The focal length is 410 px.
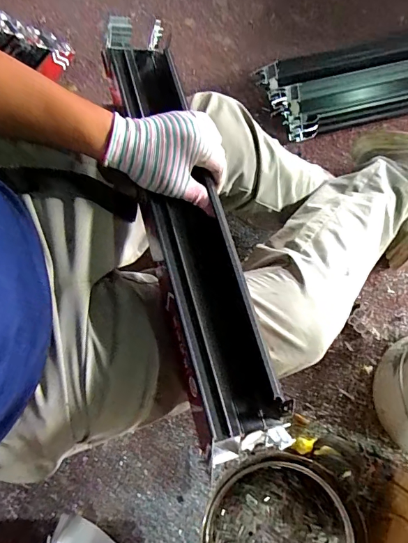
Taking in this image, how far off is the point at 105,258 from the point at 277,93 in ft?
2.01

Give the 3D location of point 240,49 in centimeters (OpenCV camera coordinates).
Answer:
(8.9, -53.2, 98.0)

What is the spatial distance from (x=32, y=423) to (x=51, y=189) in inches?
10.25

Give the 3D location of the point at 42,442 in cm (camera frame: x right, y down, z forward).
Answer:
(-17.4, 18.5, 44.7)

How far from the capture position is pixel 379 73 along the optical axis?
864 mm

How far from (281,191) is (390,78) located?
429 millimetres

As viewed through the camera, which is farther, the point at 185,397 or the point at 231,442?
the point at 185,397

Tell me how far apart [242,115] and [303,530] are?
2.342 feet

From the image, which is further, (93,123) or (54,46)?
(54,46)

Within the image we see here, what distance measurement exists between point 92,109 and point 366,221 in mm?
445

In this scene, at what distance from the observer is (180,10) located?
1.06 meters

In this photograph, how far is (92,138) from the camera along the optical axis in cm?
44.7

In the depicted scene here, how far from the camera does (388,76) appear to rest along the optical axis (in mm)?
867

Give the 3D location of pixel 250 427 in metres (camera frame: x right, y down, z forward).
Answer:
(0.048, 0.159, 0.420)

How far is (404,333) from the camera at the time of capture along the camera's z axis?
0.85 metres

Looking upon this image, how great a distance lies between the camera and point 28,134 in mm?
465

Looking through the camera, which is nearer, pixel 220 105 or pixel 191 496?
pixel 220 105

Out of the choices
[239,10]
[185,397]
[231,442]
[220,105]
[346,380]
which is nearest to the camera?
[231,442]

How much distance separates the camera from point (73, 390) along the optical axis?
1.456 ft

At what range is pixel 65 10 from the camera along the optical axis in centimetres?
105.3

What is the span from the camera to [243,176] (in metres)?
0.63

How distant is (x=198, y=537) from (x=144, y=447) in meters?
0.19

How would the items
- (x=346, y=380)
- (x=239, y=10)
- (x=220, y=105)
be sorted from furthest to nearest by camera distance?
(x=239, y=10)
(x=346, y=380)
(x=220, y=105)
